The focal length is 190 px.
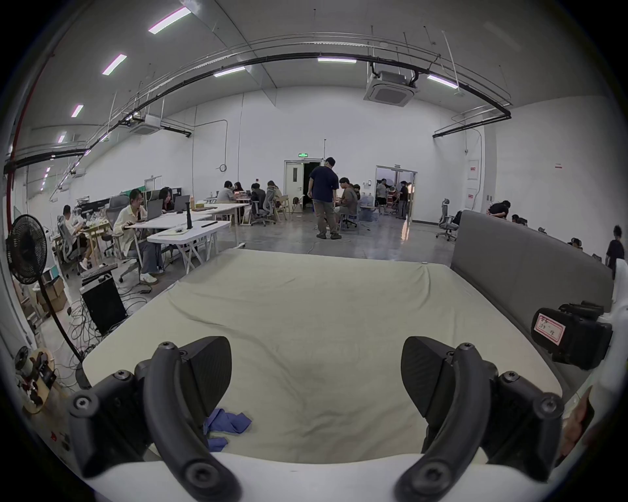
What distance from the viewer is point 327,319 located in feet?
2.50

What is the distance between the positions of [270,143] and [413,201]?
242.05 inches

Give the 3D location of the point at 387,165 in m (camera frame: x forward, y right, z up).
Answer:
(6.271, 2.808, 3.300)

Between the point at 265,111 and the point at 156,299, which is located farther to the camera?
the point at 265,111

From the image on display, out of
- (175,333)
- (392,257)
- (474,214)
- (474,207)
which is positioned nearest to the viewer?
(175,333)

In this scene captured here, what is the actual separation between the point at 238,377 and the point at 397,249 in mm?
3636

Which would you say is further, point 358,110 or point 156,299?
point 358,110

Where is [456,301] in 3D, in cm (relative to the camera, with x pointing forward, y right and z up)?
(84.8, 82.5, -29.1)

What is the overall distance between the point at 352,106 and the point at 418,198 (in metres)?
4.47

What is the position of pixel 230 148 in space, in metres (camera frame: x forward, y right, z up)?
(6.501, -3.493, 4.319)

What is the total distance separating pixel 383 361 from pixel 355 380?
0.13 m

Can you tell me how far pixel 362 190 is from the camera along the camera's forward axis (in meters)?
6.69

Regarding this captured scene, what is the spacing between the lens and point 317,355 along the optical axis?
0.57m

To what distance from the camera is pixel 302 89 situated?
18.013ft

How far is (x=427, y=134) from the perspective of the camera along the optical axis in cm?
559.6

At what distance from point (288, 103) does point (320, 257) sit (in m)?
7.33

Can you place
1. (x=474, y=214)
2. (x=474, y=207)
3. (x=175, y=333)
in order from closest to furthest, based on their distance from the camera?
(x=175, y=333) < (x=474, y=214) < (x=474, y=207)

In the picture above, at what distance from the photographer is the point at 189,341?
55.4 centimetres

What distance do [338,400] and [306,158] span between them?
7255mm

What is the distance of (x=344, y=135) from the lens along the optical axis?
19.902ft

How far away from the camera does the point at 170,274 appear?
1.96 metres

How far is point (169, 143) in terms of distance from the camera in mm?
6450
